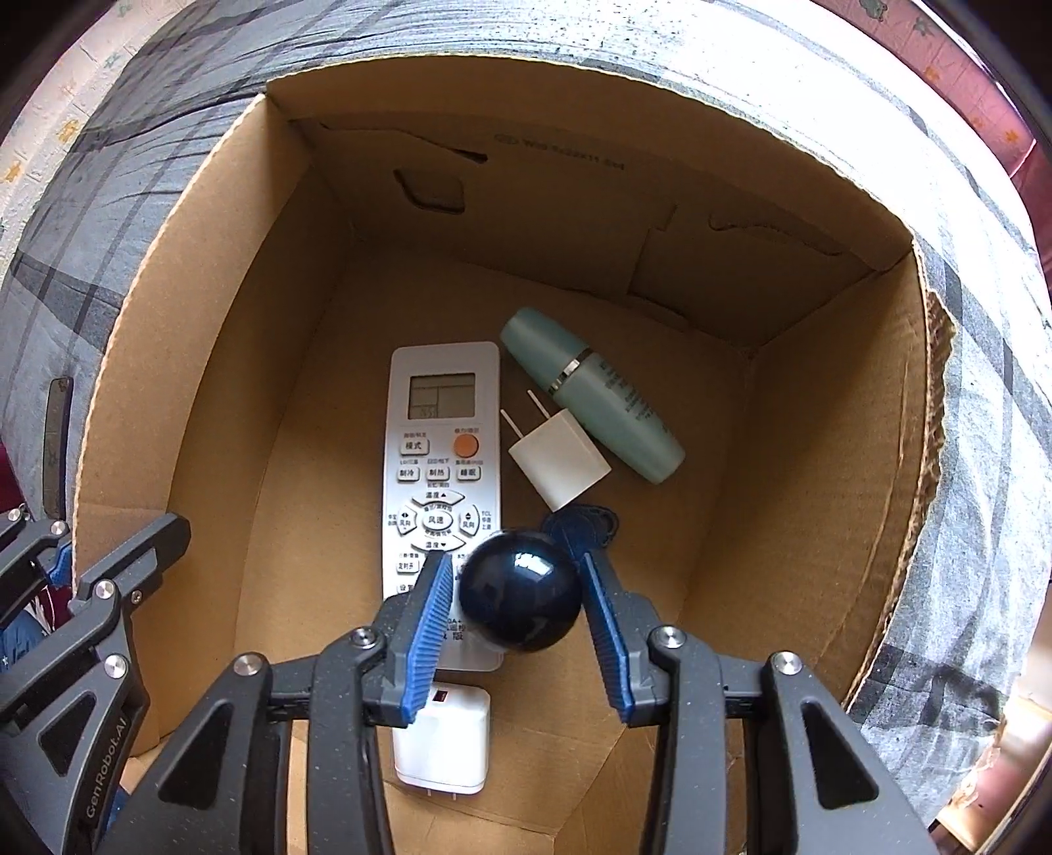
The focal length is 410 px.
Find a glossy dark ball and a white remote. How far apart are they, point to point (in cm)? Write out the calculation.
Glossy dark ball: at (520, 586), depth ~ 9.9 cm
White remote: at (444, 390), depth ~ 16.3 cm
Offset across the image ~ 6.8 cm
Depth offset = 16.3 - 9.9 = 6.4 cm
Straight-line distance = sqrt(offset across the image**2 + depth offset**2) = sqrt(6.8**2 + 6.4**2) = 9.3 cm
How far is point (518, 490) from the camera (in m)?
0.17
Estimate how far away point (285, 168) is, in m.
0.10
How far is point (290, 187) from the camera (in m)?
0.11
